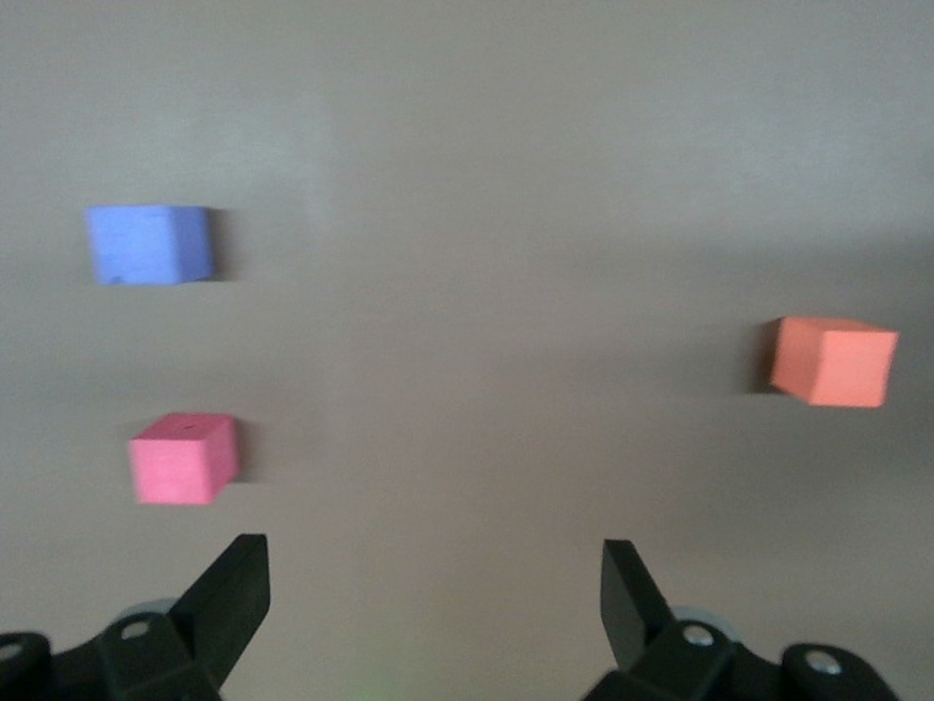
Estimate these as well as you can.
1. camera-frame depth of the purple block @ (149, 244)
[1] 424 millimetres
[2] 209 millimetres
[1] 424 millimetres
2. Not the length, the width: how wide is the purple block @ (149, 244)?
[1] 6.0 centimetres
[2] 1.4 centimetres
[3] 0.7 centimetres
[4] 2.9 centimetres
[1] 6.0 centimetres
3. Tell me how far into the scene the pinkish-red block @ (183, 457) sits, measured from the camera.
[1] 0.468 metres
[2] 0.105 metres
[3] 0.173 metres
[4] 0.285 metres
[1] 0.468 metres
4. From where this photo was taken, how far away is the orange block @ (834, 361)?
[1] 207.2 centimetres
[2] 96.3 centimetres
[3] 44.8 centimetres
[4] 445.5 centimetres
[3] 44.8 centimetres
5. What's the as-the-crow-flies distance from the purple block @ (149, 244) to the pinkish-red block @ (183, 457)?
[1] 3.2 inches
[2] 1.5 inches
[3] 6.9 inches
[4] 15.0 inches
[3] 6.9 inches
